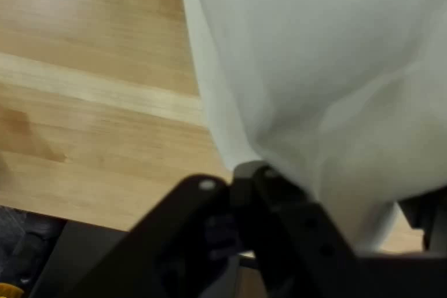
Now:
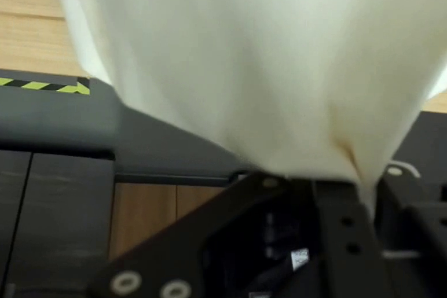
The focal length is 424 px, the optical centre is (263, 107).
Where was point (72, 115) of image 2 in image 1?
hidden
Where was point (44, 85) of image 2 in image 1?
hidden
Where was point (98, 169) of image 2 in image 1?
hidden
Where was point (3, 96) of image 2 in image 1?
hidden
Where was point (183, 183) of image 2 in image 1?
hidden
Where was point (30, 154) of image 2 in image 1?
hidden
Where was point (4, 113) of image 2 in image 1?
hidden
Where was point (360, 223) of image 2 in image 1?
on the gripper
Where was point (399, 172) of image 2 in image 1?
on the gripper
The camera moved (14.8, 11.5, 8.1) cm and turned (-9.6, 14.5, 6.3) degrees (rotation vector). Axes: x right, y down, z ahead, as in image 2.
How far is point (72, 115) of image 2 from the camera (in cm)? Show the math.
Same point in image 1: hidden, so can't triangulate
Depth ≈ 206.2 cm
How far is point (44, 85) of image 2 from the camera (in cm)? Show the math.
Same point in image 1: hidden, so can't triangulate
Depth ≈ 187.3 cm
